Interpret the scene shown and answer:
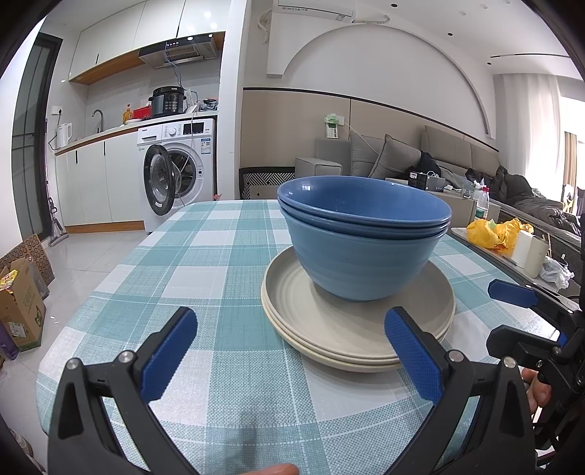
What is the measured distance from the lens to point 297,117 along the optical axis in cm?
186.9

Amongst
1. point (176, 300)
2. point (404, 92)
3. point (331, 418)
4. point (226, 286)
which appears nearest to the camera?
point (331, 418)

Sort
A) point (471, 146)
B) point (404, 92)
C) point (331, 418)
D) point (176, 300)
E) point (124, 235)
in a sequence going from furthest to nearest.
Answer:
point (471, 146) > point (404, 92) > point (124, 235) > point (176, 300) > point (331, 418)

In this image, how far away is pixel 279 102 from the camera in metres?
1.79

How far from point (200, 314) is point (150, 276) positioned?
116mm

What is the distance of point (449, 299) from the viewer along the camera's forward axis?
0.17m

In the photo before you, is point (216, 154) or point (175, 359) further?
point (216, 154)

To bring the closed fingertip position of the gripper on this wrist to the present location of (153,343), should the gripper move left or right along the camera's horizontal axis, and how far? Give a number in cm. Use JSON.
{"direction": "left", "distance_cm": 5.4}

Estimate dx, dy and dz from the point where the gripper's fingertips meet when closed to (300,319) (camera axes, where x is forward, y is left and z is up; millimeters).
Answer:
(64, -9, -35)

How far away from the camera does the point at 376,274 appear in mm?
157

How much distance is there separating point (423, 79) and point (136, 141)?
3.04 meters

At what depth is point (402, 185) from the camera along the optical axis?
245 millimetres

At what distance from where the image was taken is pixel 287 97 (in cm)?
178.0

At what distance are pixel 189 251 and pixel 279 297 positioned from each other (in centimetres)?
20.3

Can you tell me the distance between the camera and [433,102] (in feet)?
6.19

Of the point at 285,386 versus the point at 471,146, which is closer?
the point at 285,386

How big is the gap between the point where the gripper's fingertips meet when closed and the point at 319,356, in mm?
48

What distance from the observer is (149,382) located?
0.06 m

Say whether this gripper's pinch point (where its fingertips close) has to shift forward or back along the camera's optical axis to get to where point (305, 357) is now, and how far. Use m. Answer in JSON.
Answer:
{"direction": "forward", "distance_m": 0.040}

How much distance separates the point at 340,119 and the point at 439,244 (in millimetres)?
1913

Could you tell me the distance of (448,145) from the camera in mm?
1989

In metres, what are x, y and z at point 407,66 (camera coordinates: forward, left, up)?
(1.697, -1.336, 2.017)

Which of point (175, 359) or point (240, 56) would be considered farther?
point (240, 56)

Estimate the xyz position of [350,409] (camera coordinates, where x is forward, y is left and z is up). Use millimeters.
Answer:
(122, -42, -117)

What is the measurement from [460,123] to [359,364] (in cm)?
333.6

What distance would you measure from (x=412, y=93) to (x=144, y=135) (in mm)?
2672

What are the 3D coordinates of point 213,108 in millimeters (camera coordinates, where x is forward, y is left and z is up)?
(1378, 573, 997)
